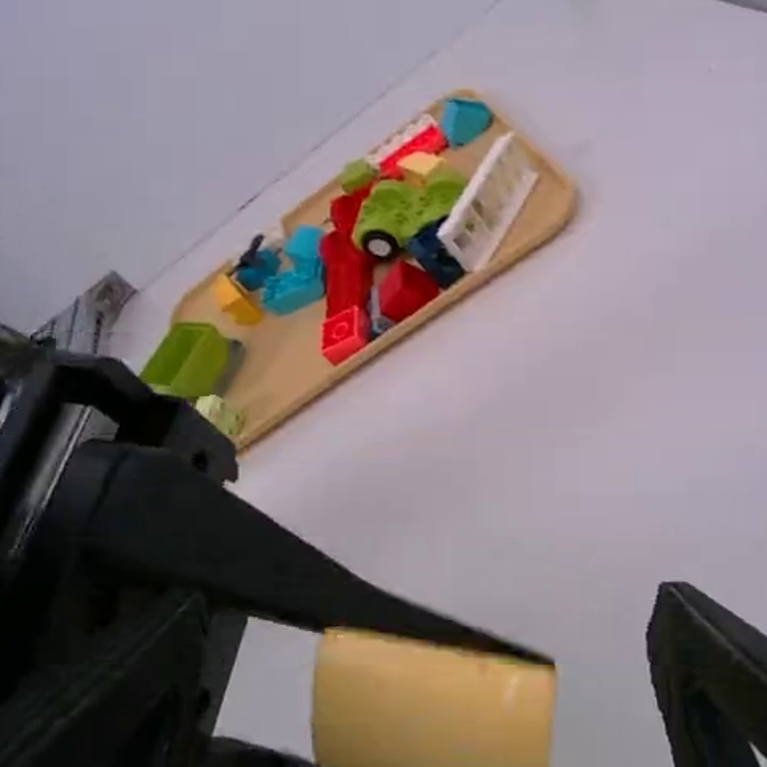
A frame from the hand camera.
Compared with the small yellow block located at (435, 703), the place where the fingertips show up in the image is higher.
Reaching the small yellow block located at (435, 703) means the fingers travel 0.0 cm to the right, 0.2 cm down and 1.3 cm back.
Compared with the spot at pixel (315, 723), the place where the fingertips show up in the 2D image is higher.
